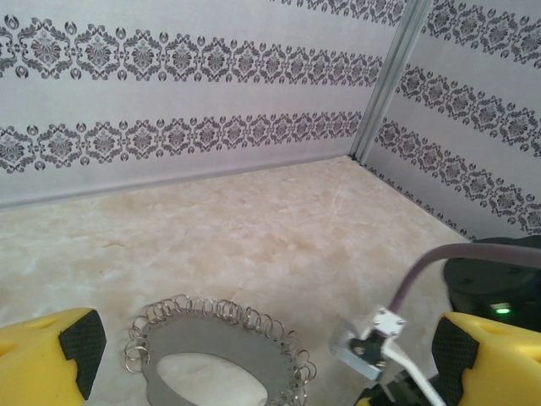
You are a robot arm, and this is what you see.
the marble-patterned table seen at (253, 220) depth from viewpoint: 55.4 cm.
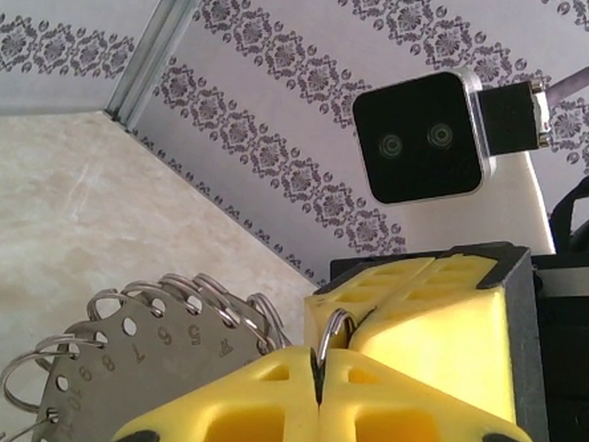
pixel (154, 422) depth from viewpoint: 6.9 cm.
